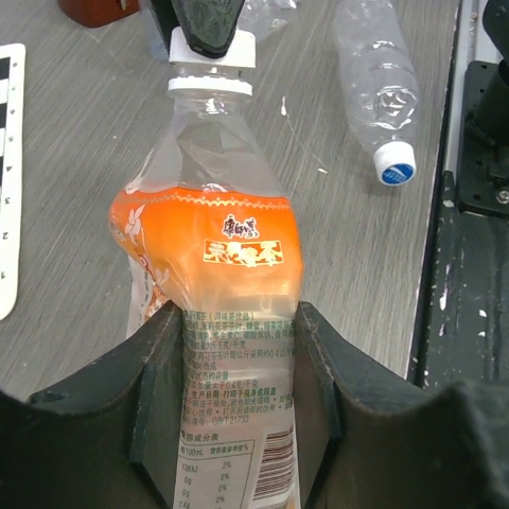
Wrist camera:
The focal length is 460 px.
Input: Using the camera axes x forward, y left, z up, what are the x, y, z coordinates of the orange bottle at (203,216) in centimeters?
Output: (13.0, 1.2, 1.1)
